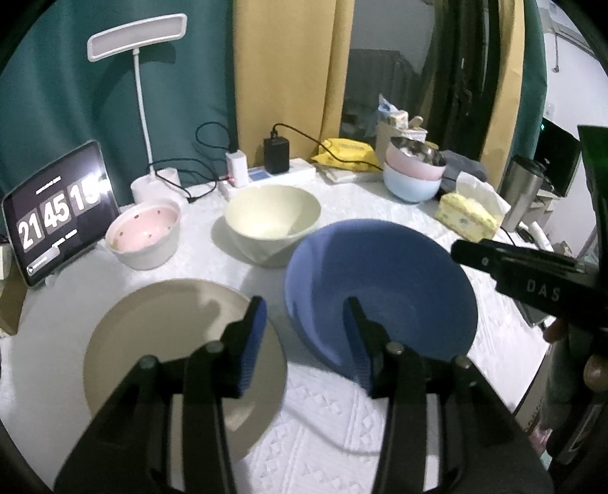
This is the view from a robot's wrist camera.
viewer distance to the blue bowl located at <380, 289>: 9.3 inches
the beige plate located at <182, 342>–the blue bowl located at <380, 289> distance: 8.3 inches
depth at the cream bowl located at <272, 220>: 13.1 inches
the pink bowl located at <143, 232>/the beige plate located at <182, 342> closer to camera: The beige plate
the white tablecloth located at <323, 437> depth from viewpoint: 5.7 inches
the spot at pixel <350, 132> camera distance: 30.6 inches
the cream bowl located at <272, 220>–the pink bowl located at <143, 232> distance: 8.1 inches
